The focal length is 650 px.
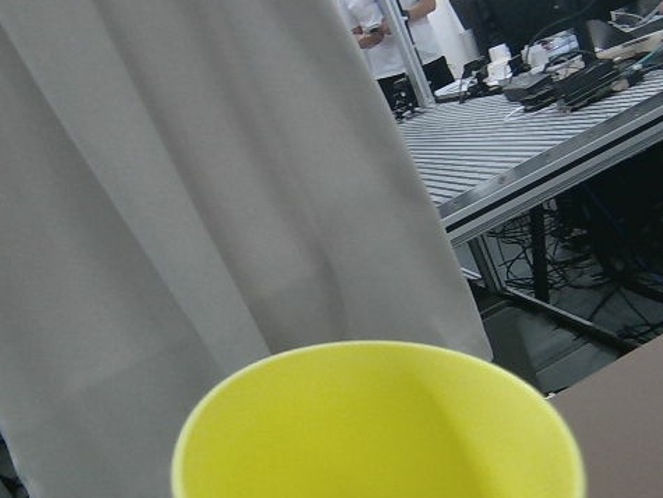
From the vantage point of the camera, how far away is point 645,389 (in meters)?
0.386

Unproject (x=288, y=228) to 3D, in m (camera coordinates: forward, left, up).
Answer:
(0.897, 0.060, 0.029)

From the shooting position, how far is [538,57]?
4.732ft

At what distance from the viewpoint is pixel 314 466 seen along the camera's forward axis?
5.97 inches

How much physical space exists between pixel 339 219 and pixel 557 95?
49.7 centimetres

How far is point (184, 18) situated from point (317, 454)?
0.756 metres

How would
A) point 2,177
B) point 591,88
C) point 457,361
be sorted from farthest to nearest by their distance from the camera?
1. point 591,88
2. point 2,177
3. point 457,361

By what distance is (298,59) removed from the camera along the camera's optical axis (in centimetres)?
79.8

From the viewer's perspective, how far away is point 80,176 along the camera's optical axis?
851 mm

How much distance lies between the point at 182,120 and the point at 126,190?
13.2cm

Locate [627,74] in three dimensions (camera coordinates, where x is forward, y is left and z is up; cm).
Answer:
(104.1, -47.0, 27.7)

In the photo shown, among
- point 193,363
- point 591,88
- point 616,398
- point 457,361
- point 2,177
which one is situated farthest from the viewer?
point 591,88

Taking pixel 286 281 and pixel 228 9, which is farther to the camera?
pixel 286 281

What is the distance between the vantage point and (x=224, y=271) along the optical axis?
83.8 centimetres

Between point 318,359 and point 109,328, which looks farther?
point 109,328

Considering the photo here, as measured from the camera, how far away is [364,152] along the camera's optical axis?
32.72 inches

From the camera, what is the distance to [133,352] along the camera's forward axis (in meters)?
0.905

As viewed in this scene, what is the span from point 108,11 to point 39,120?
170 millimetres

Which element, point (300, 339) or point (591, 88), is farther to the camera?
point (591, 88)

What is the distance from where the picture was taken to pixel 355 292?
34.65 inches

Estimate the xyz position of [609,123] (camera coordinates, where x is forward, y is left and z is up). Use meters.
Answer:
(0.906, -0.384, 0.174)

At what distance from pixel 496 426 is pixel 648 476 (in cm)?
23.9

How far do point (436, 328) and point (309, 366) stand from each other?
72.6cm
